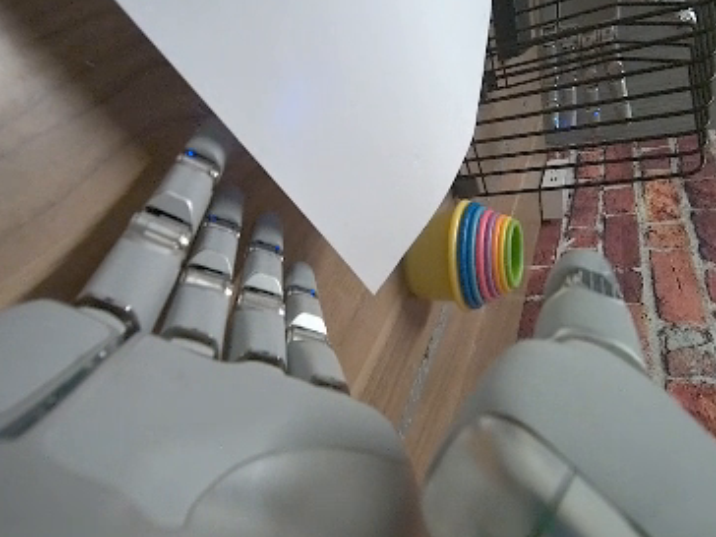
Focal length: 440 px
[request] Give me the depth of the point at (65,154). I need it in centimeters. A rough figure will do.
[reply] Approx. 14 centimeters.
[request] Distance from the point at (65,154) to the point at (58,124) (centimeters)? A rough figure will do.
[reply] Approx. 1 centimeter.
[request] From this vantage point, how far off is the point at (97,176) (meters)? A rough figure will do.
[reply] Approx. 0.15 meters.
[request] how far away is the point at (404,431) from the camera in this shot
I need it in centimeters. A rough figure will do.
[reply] Approx. 36 centimeters.
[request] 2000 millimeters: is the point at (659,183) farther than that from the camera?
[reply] No.
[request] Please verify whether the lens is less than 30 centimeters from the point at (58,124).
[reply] Yes.
